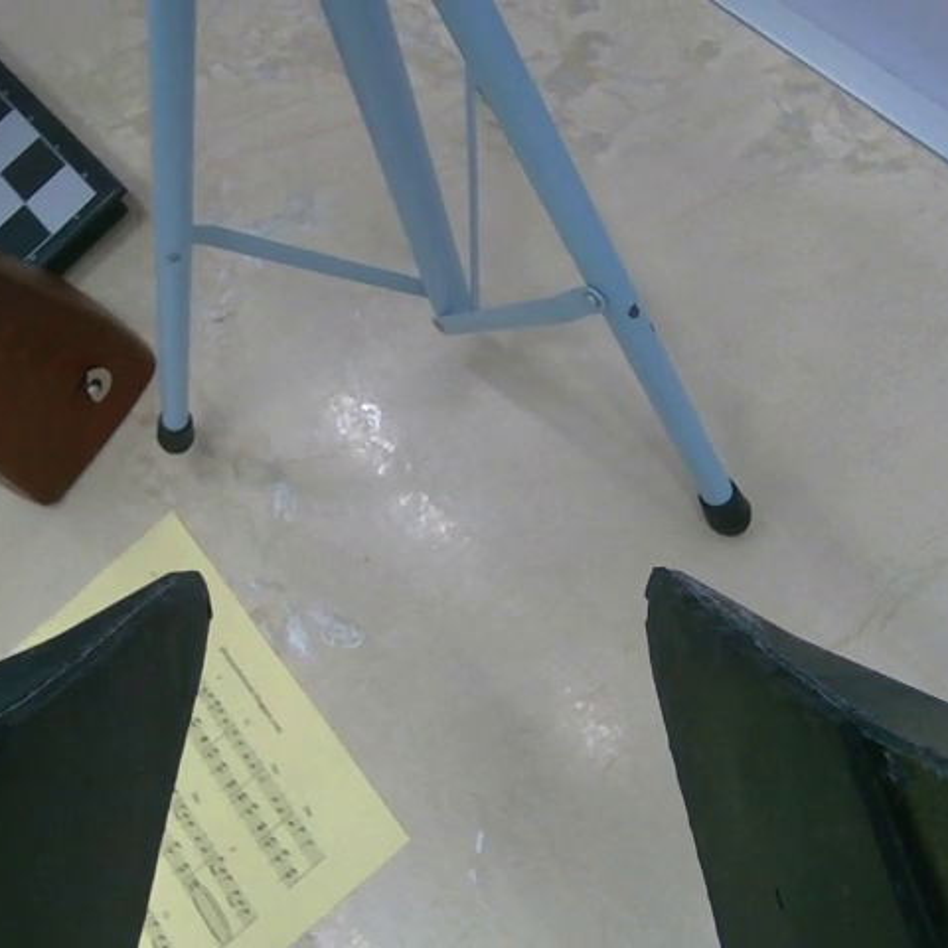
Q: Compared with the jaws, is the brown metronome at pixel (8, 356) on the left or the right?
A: Left.
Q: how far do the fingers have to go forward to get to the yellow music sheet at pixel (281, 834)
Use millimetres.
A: 72 millimetres.
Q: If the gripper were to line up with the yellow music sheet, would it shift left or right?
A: Left.
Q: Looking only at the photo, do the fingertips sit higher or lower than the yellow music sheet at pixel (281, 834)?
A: Higher.
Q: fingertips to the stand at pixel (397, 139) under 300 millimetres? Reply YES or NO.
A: YES.
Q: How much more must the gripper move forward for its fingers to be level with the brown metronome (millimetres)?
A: 246 millimetres.
